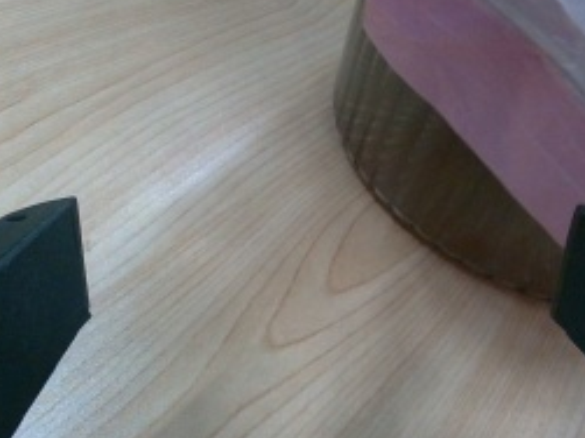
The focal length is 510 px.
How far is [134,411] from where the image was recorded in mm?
126

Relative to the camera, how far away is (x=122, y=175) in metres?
0.173

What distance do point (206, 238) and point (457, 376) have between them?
8.8 cm

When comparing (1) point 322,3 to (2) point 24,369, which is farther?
(1) point 322,3

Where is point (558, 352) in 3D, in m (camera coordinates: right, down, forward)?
(0.085, 0.043, 0.166)

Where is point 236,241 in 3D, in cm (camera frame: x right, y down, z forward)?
(-1.9, 0.7, 16.6)

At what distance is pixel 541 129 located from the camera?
3.88 inches

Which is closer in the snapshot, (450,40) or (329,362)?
(450,40)

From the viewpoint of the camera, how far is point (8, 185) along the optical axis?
0.526 feet

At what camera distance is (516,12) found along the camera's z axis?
9.2 cm

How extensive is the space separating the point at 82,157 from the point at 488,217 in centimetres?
13.7

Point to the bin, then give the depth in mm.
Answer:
(432, 189), 169 mm

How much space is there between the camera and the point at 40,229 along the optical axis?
8.0cm

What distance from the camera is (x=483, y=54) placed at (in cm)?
10.1

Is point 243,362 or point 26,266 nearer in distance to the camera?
point 26,266

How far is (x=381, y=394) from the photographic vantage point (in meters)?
0.144

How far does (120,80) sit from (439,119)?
0.130m

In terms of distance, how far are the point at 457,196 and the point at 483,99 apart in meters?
0.061
